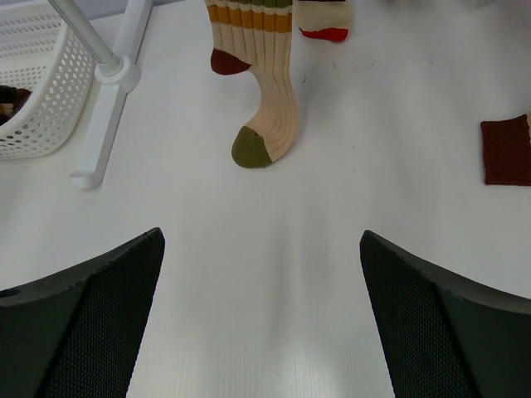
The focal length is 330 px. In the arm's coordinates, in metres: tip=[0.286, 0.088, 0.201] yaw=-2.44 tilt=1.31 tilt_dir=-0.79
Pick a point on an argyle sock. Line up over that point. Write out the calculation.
Argyle sock: at (506, 138)
Where the gripper would land: (312, 294)
Error right in the image ≈ 0.204 m
Error up in the image ≈ 0.145 m
Image right, in the arm's axes = (cos(yaw), sin(yaw)) = (cos(-2.44), sin(-2.44)) = (-0.764, -0.645)
Image up, in the arm's axes = (-sin(yaw), cos(yaw)) = (0.645, -0.764)
Move = error right · image right + error up · image up = 0.204 · (-0.764, -0.645) + 0.145 · (0.645, -0.764) = (-0.062, -0.242) m
New position = tip + move = (0.286, 0.088) + (-0.062, -0.242) = (0.224, -0.154) m
Length of the move = √((-0.062)² + (-0.242)²) = 0.250 m
Already lined up (within 0.02 m)? 0.250 ≥ 0.02, so no
